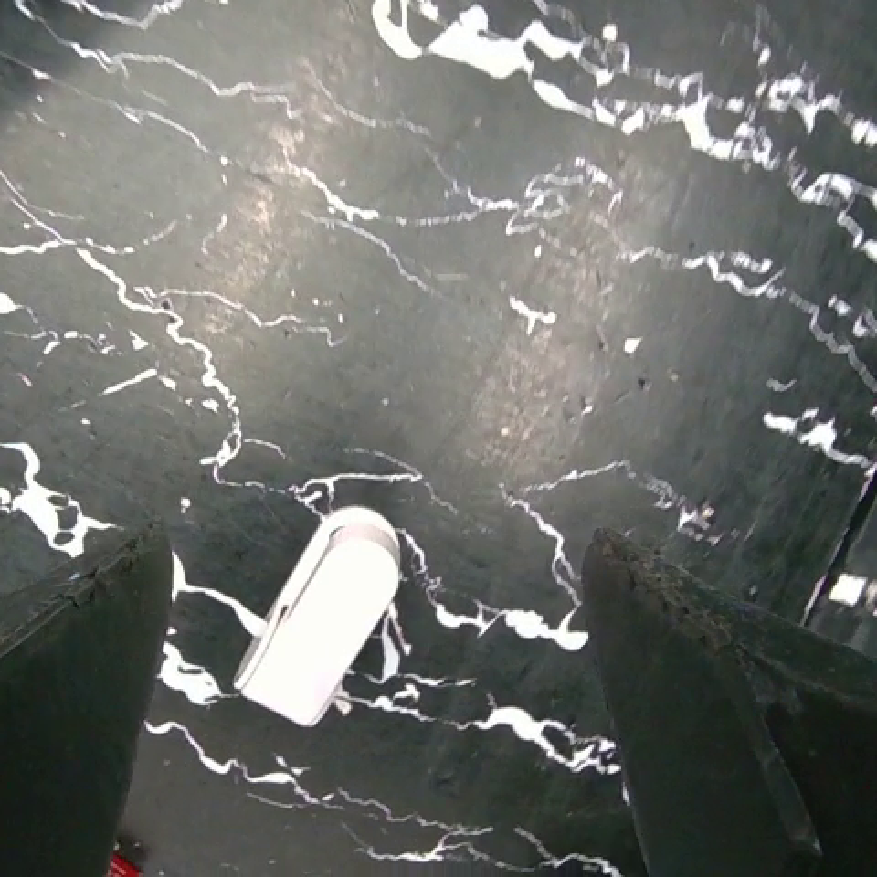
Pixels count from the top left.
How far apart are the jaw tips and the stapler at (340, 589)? approx. 2.9 inches
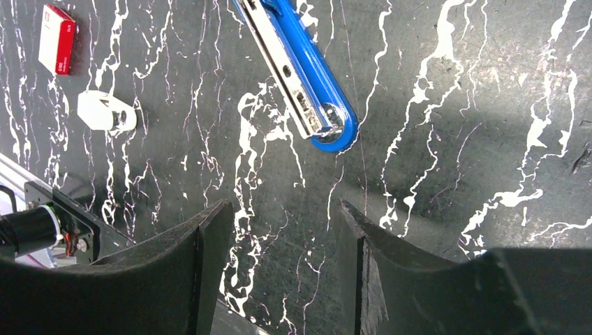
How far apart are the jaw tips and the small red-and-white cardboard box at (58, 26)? approx. 14.7 inches
